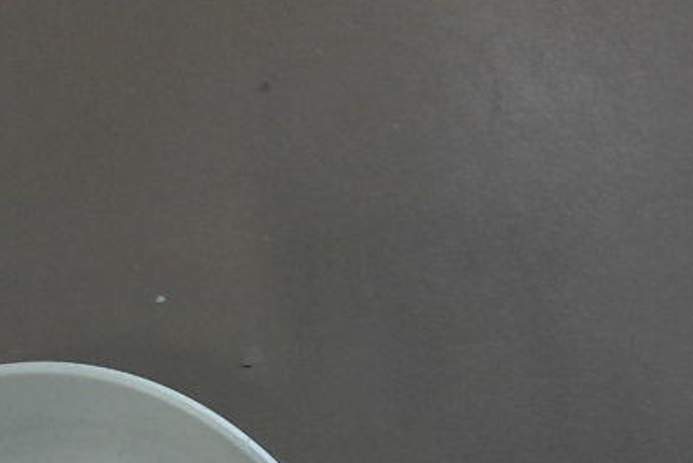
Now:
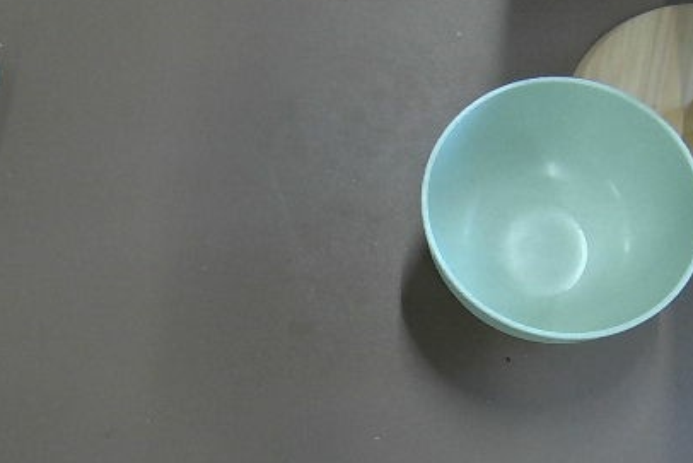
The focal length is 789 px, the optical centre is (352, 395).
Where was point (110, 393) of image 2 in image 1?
[263, 34]
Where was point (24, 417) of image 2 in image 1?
[149, 100]
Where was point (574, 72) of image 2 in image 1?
out of view
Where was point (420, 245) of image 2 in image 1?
out of view
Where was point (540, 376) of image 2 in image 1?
out of view
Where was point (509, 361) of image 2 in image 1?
out of view
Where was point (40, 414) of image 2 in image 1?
[169, 90]
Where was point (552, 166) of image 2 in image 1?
out of view
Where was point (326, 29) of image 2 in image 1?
out of view
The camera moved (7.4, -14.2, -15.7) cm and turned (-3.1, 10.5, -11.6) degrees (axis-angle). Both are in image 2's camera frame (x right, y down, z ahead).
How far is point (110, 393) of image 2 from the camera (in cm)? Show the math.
In image 1: (263, 34)
Lens distortion: small
Without the rotation = (263, 34) rotated by (3.1, -10.5, 11.6) degrees = (193, -57)
Disparity in y = -57 - 393 = -450 px
Pixels from centre = -57 - 395 = -452 px
Depth = (focal length · move down - pixels from centre · move ahead) / disparity = (789 · (-14.2) - (-452) · (-15.7)) / (-450) = (-11203.8 - 7096.4) / (-450) = -18300.2 / (-450) = 40.7 cm
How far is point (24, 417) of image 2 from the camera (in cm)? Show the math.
In image 1: (149, 100)
Lens distortion: small
Without the rotation = (149, 100) rotated by (3.1, -10.5, 11.6) degrees = (55, -23)
Disparity in y = -23 - 417 = -440 px
Pixels from centre = -23 - 395 = -418 px
Depth = (focal length · move down - pixels from centre · move ahead) / disparity = (789 · (-14.2) - (-418) · (-15.7)) / (-440) = (-11203.8 - 6562.6) / (-440) = -17766.4 / (-440) = 40.4 cm
